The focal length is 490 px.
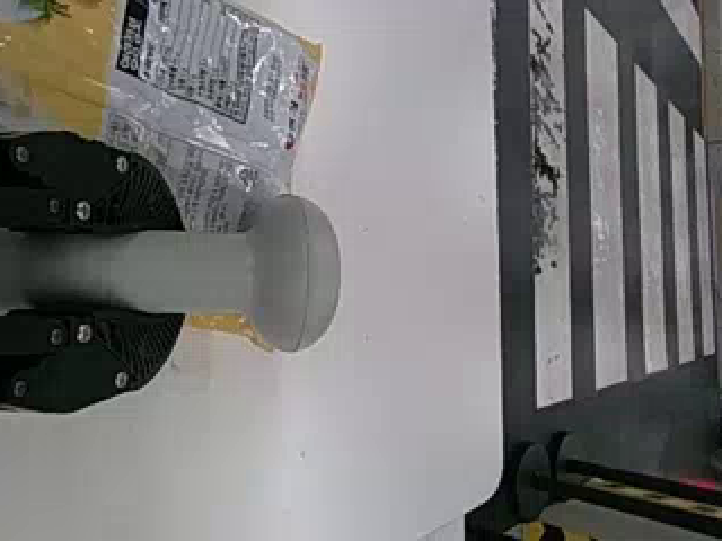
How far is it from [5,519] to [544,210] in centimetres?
249.4

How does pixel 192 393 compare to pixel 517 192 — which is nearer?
pixel 192 393

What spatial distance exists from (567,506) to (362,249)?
7.901 feet

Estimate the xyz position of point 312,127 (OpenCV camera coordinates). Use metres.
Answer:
(-0.037, -0.108, 0.368)

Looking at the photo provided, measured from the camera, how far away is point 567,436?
8.156ft

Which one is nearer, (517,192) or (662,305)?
(517,192)

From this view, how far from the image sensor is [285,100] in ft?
1.08

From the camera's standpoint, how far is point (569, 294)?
103.25 inches

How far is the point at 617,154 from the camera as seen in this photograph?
3287mm

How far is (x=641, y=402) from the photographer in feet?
11.19

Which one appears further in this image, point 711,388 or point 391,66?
point 711,388

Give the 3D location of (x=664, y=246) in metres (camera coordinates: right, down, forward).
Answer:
(2.402, -0.189, 4.002)

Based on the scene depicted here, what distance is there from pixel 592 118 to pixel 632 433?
6.638 feet

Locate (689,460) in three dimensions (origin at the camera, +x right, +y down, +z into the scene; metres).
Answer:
(2.765, 1.613, 4.269)

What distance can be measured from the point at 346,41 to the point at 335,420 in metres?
0.30

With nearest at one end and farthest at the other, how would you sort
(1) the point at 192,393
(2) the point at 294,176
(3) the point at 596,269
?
(1) the point at 192,393 < (2) the point at 294,176 < (3) the point at 596,269

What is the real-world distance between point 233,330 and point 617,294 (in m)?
3.29

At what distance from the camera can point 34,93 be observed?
227 mm

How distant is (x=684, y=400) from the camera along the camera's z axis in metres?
4.24

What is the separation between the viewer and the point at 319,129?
37.3 centimetres

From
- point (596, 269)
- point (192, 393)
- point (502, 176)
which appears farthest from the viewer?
point (596, 269)

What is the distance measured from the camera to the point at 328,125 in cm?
38.0

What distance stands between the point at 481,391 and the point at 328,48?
0.36 m
